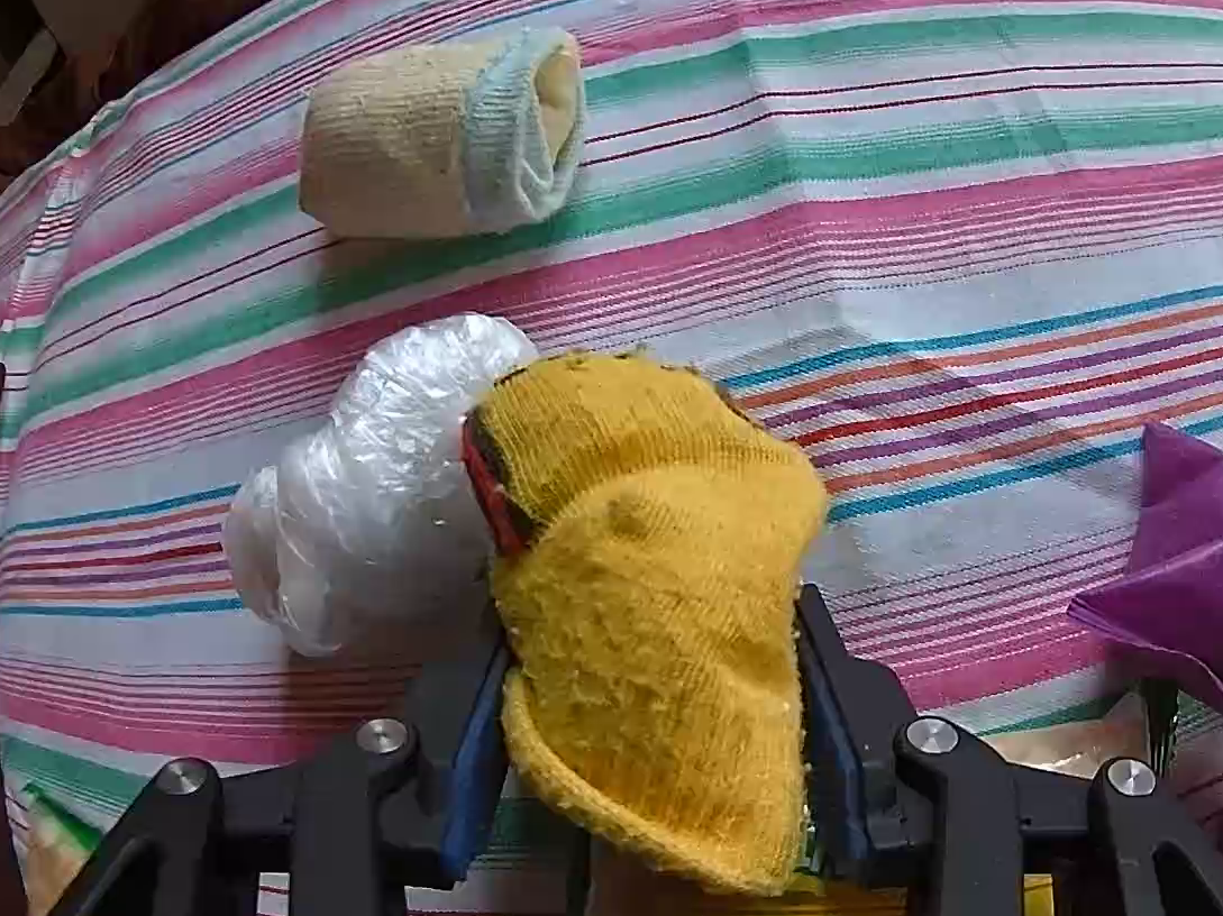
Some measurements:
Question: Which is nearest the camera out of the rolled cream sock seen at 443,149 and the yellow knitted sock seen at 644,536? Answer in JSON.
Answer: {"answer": "yellow knitted sock"}

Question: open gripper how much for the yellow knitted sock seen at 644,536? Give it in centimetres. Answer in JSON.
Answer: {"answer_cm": 4.0}

